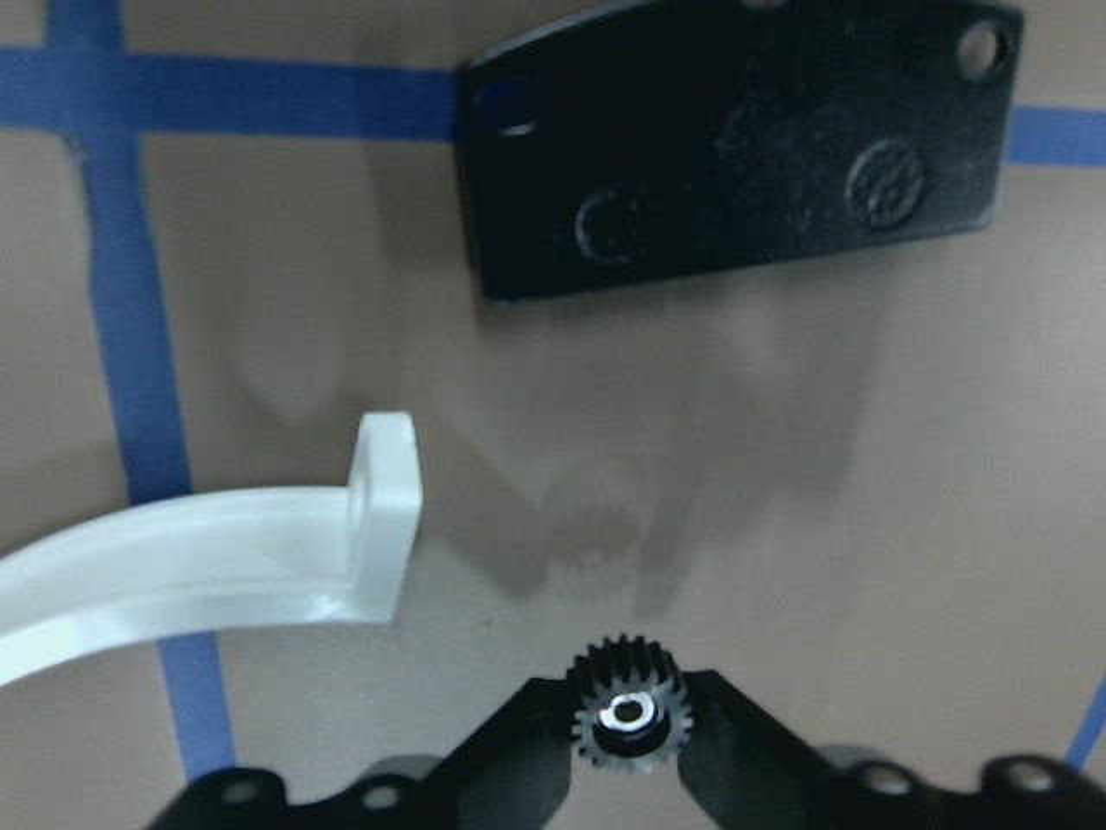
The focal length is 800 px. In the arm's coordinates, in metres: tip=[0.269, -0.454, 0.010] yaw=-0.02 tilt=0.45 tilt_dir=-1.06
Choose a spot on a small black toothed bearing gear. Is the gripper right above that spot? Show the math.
Small black toothed bearing gear: pixel (631, 720)
Going straight down, the gripper lands at: (596, 645)
Error right in the picture ≈ -0.002 m
Error up in the picture ≈ 0.012 m (measured parallel to the ground, though from here the point appears below the landing spot)
Picture right, in the arm's axes = (cos(yaw), sin(yaw)) = (cos(-0.02), sin(-0.02)) = (1.000, -0.020)
Picture up, in the arm's axes = (-sin(yaw), cos(yaw)) = (0.020, 1.000)
Move = error right * picture right + error up * picture up = -0.002 * (1.000, -0.020) + 0.012 * (0.020, 1.000) = (-0.002, 0.012) m
Goal = tip + move = (0.269, -0.454) + (-0.002, 0.012) = (0.267, -0.442) m
Length of the move = sqrt((-0.002)^2 + 0.012^2) = 0.012 m
Lined up (within 0.02 m)? 0.012 < 0.02, so yes
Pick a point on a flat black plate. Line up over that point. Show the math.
Flat black plate: pixel (735, 146)
Going straight down, the gripper lands at: (596, 645)
Error right in the picture ≈ 0.017 m
Error up in the picture ≈ 0.106 m
Picture right, in the arm's axes = (cos(yaw), sin(yaw)) = (cos(-0.02), sin(-0.02)) = (1.000, -0.020)
Picture up, in the arm's axes = (-sin(yaw), cos(yaw)) = (0.020, 1.000)
Move = error right * picture right + error up * picture up = 0.017 * (1.000, -0.020) + 0.106 * (0.020, 1.000) = (0.019, 0.106) m
Goal = tip + move = (0.269, -0.454) + (0.019, 0.106) = (0.288, -0.348) m
Length of the move = sqrt(0.019^2 + 0.106^2) = 0.108 m
Lined up already (within 0.02 m)? 0.108 >= 0.02, so no
